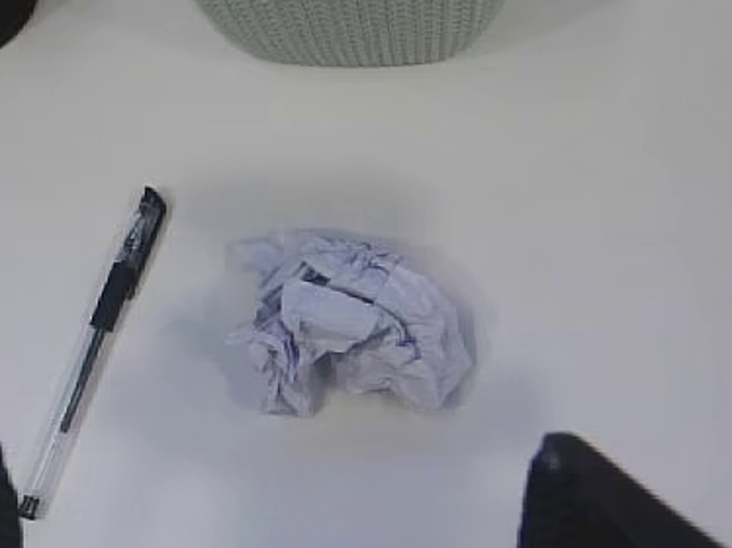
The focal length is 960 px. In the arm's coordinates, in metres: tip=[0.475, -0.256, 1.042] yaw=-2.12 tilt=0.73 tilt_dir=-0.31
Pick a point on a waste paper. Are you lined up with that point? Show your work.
Waste paper: at (351, 323)
Spot straight below the gripper: (390, 513)
Error right in the picture ≈ -0.009 m
Error up in the picture ≈ 0.066 m
Picture right, in the arm's axes = (cos(yaw), sin(yaw)) = (cos(-2.12), sin(-2.12)) = (-0.522, -0.853)
Picture up, in the arm's axes = (-sin(yaw), cos(yaw)) = (0.853, -0.522)
Move = error right · picture right + error up · picture up = -0.009 · (-0.522, -0.853) + 0.066 · (0.853, -0.522) = (0.061, -0.027) m
Goal = tip + move = (0.475, -0.256) + (0.061, -0.027) = (0.536, -0.283) m
Distance to move = √(0.061² + (-0.027)²) = 0.067 m
Lined up (within 0.02 m)? 0.067 ≥ 0.02, so no
